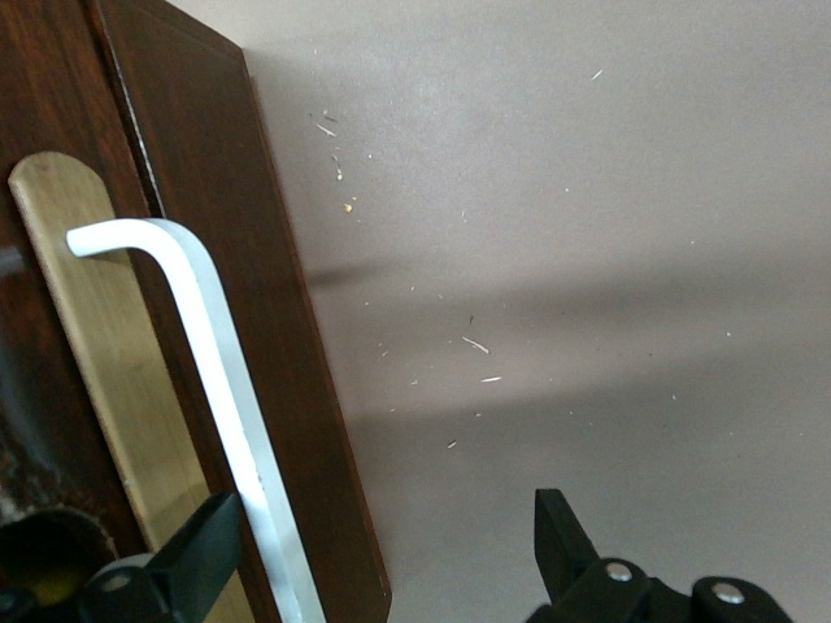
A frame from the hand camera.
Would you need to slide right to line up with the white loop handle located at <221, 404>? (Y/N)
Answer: N
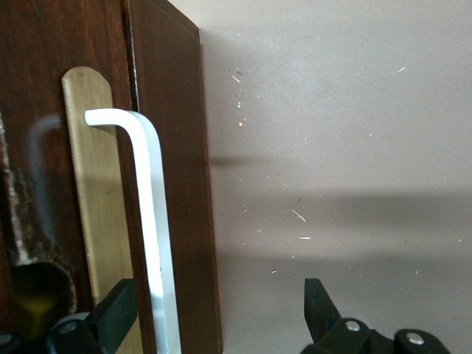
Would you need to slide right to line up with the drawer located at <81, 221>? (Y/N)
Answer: N
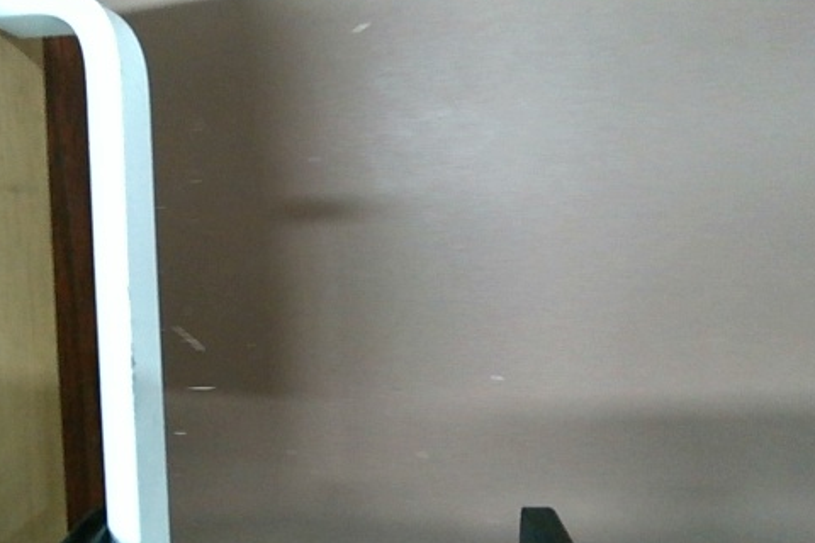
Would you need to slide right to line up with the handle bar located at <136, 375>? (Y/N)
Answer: N
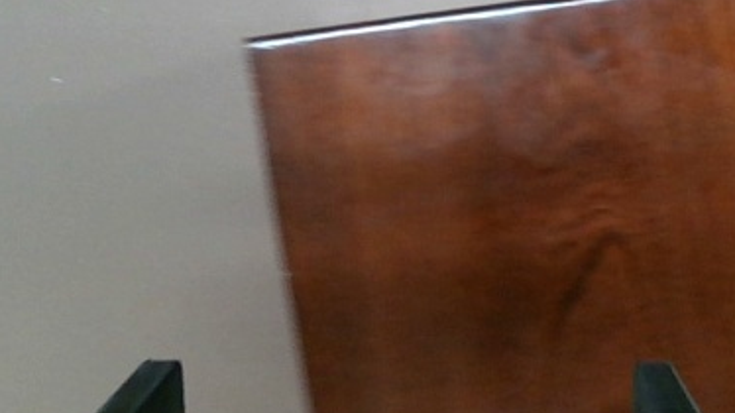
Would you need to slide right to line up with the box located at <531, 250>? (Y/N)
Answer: Y
